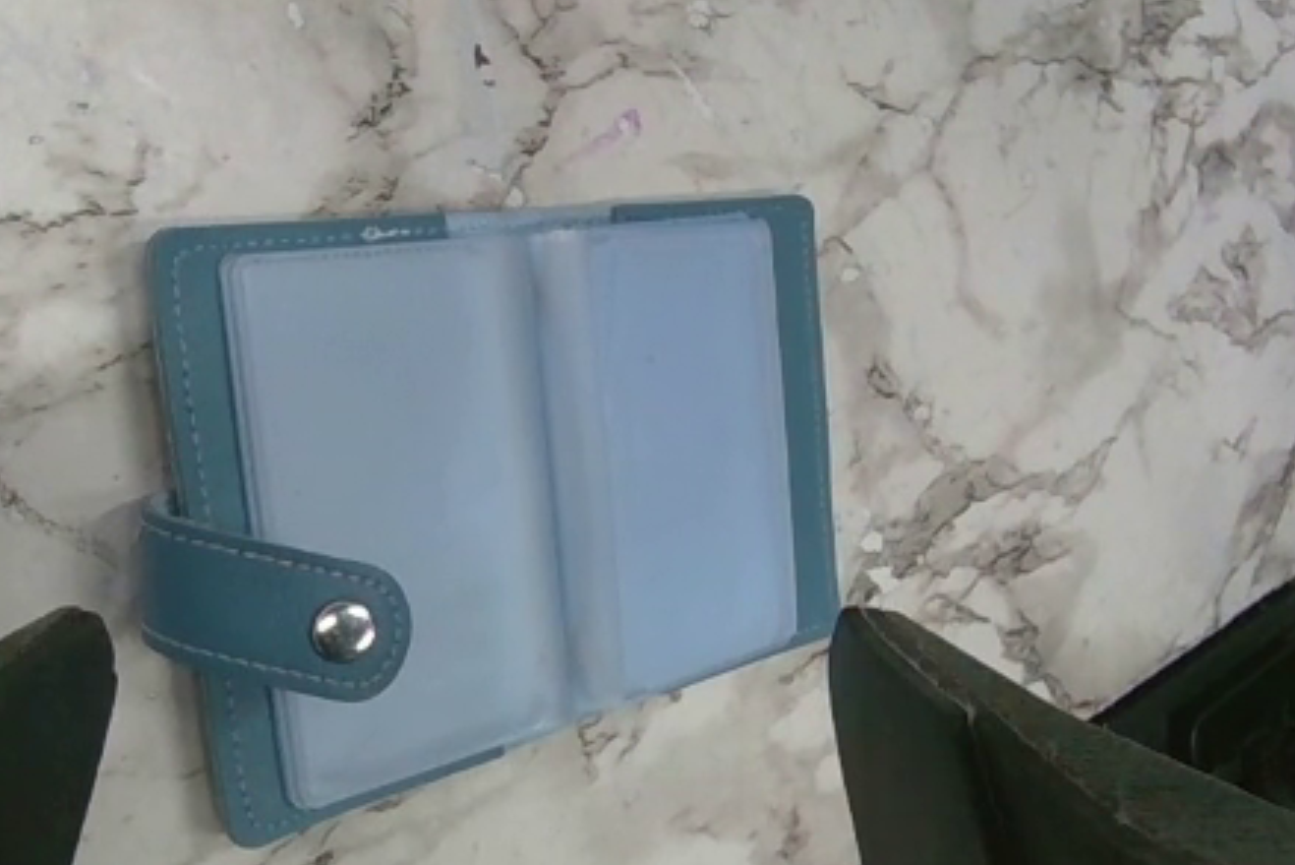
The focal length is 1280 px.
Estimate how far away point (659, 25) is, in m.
0.27
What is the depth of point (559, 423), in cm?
25.0
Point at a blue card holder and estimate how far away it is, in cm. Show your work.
Position in the image: (485, 535)
Endpoints: (465, 213), (498, 752)
Span in pixels = sqrt((498 - 465)**2 + (752 - 213)**2) = 540 px
True span ~ 10.2 cm
Distance = focal length * true span / span in pixels = 1280 * 10.2 / 540 = 24.2 cm
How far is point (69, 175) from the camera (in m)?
0.20
